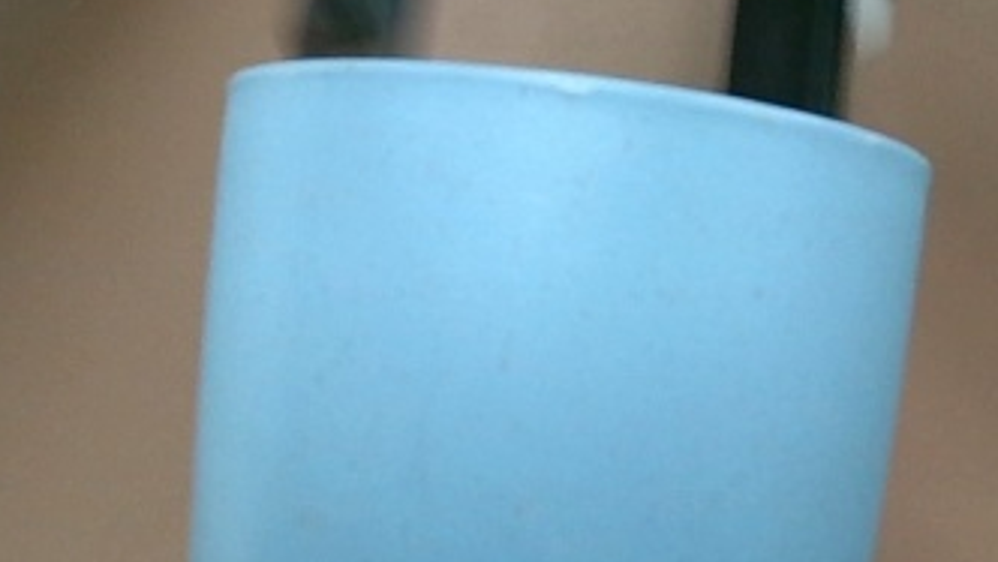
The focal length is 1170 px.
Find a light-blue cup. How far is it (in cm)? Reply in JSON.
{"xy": [554, 335], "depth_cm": 9.3}
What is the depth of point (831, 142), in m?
0.10
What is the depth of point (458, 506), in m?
0.09
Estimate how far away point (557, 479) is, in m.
0.09
